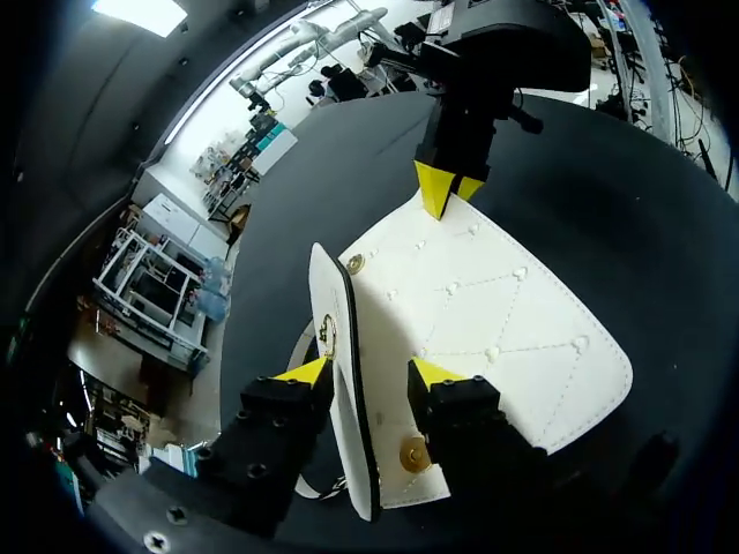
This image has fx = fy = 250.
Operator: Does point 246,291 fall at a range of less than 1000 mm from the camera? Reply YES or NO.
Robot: YES.
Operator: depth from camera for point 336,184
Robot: 45.0 cm.
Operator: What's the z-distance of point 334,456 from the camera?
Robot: 16.2 cm.
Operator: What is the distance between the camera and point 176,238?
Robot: 315.8 cm.
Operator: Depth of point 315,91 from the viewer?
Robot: 371.8 cm.
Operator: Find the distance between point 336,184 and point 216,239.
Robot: 480.0 cm.
